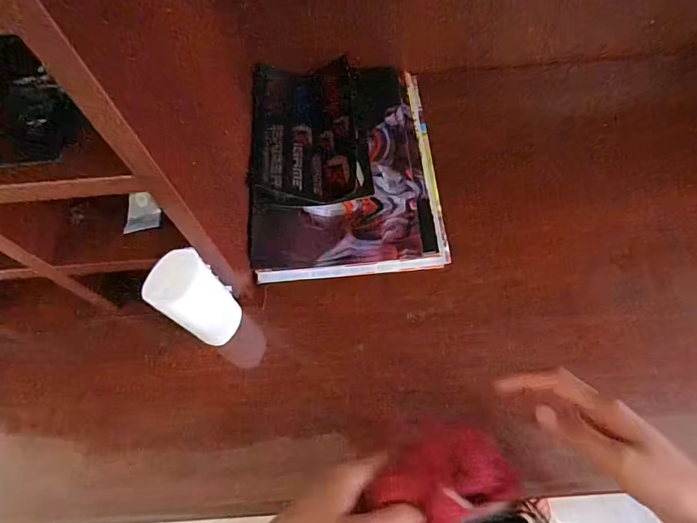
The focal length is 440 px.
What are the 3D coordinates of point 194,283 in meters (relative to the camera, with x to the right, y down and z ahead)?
(-0.130, 0.018, 0.370)

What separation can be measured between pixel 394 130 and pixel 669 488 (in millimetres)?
441

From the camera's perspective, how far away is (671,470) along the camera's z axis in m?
0.27

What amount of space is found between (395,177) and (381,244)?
0.298ft

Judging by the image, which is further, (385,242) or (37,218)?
(385,242)

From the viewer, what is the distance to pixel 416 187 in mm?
521

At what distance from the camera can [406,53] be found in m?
0.61

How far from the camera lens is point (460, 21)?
585 mm

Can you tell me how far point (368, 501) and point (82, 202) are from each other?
0.34 meters

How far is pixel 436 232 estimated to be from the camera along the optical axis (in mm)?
500

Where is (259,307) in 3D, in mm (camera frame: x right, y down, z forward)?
(-98, 51, 481)

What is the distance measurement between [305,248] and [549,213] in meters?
0.58

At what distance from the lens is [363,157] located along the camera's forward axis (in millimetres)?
535

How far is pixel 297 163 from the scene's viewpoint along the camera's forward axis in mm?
526

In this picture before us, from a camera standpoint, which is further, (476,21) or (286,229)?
(476,21)

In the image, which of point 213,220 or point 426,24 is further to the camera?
point 426,24

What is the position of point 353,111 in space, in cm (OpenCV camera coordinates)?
(0.6, -18.9, 55.1)

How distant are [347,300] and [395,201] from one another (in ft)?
0.42

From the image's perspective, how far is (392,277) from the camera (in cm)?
48.9

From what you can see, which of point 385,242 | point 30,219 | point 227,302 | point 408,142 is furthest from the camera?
point 408,142

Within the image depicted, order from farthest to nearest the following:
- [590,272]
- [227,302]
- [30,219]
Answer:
[590,272] > [227,302] > [30,219]

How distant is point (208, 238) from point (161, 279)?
107 millimetres

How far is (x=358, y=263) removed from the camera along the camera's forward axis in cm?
49.0
